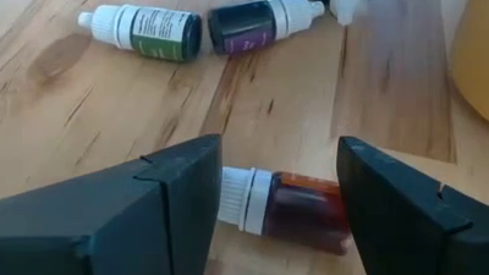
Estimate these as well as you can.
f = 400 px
- For the green-labelled bottle located at column 148, row 28, what's the left/right correction for the gripper, in centimeters?
- The left/right gap between the gripper fingers and the green-labelled bottle located at column 148, row 28 measures 4.7 centimeters to the left.
- Find the gripper displacement, left-right and up-down in the camera view, that aligns it with the red-brown bottle located at column 290, row 205. I need it in centimeters.
- The horizontal and vertical correction to target the red-brown bottle located at column 290, row 205 is 0.2 centimeters to the right and 1.4 centimeters down.
- Looking down the gripper's axis, how far ahead of the tips is the green-labelled bottle located at column 148, row 28, in centimeters?
- The axial distance from the jaws to the green-labelled bottle located at column 148, row 28 is 5.1 centimeters.
- What vertical offset, in the gripper frame, lies between the green-labelled bottle located at column 148, row 28 and the gripper's approach axis, in centimeters?
- In the gripper frame, the vertical correction needed to align with the green-labelled bottle located at column 148, row 28 is 2.4 centimeters up.
